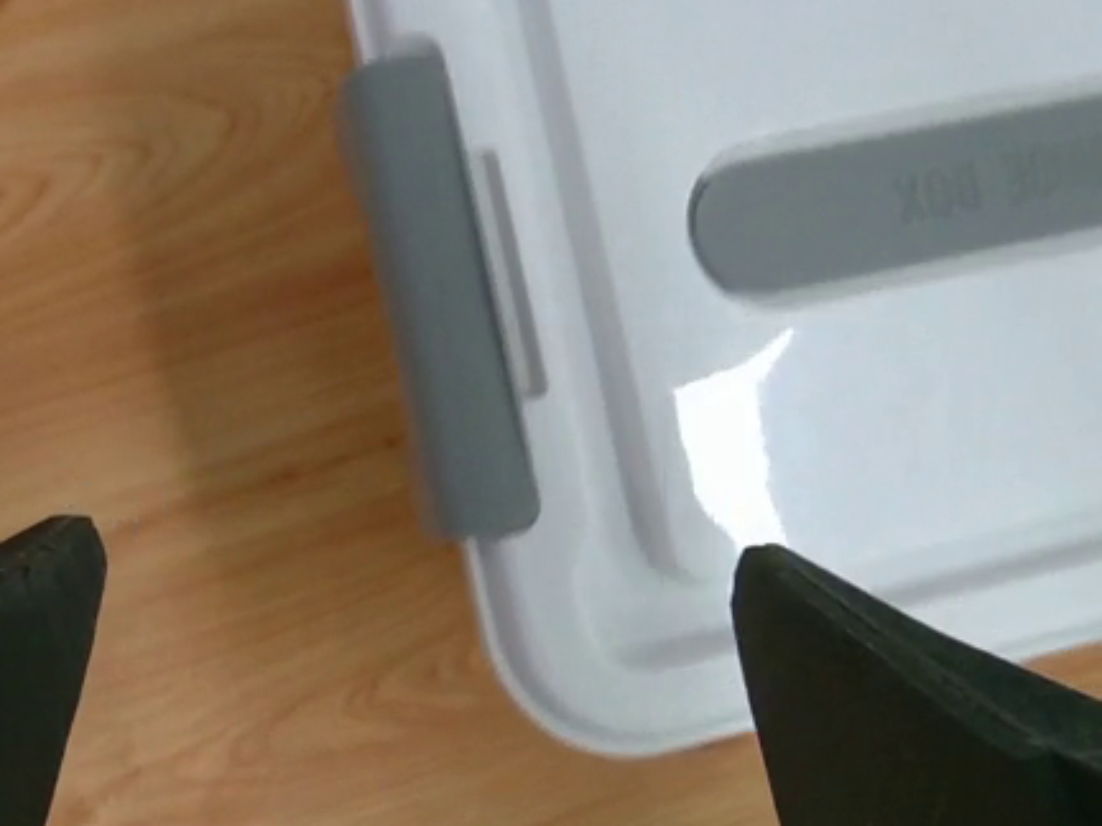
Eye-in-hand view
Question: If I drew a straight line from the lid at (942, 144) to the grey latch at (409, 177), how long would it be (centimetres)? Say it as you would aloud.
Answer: Twelve centimetres

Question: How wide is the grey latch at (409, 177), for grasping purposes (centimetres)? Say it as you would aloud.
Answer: Two centimetres

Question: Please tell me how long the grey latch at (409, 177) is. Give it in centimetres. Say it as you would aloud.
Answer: Ten centimetres

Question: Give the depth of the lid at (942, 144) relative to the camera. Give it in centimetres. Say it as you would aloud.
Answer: Twenty-four centimetres

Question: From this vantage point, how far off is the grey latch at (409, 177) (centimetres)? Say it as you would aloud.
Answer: Twenty-three centimetres

